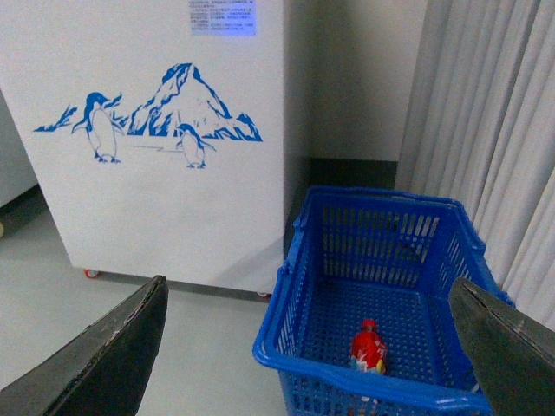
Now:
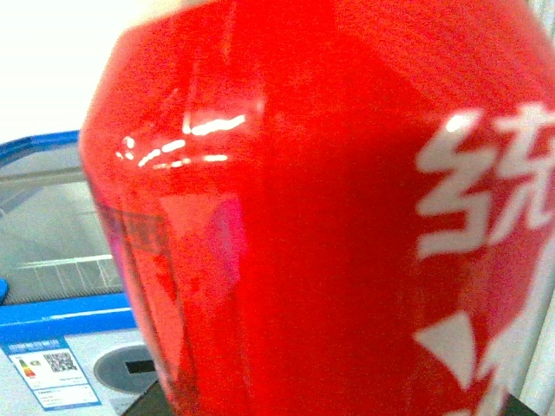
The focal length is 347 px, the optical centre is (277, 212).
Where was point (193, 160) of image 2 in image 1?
out of view
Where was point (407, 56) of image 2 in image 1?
out of view
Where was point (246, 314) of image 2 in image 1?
moved
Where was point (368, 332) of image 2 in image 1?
moved
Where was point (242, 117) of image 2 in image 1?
out of view
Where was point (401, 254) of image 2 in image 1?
out of view
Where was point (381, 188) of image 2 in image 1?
out of view
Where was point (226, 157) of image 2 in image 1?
out of view
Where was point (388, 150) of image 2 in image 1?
out of view
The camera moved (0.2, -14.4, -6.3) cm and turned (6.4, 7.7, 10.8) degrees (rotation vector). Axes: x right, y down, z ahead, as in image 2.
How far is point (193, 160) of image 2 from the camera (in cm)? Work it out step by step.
Match in image 1: out of view, so can't triangulate
Estimated depth ≈ 10.6 cm
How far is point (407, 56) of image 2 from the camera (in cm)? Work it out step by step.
Match in image 1: out of view, so can't triangulate
Estimated depth ≈ 10.5 cm
